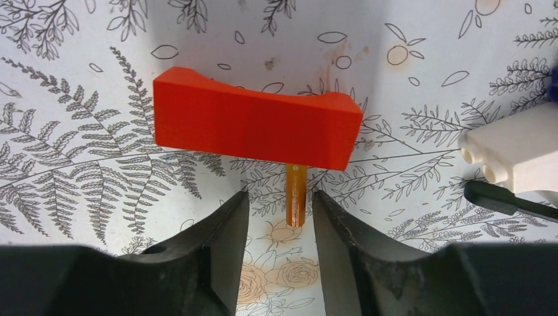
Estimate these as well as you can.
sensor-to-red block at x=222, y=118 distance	10.3 cm
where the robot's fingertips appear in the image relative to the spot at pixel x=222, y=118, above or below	Below
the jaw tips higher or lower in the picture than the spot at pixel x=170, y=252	Higher
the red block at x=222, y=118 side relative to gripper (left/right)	Left
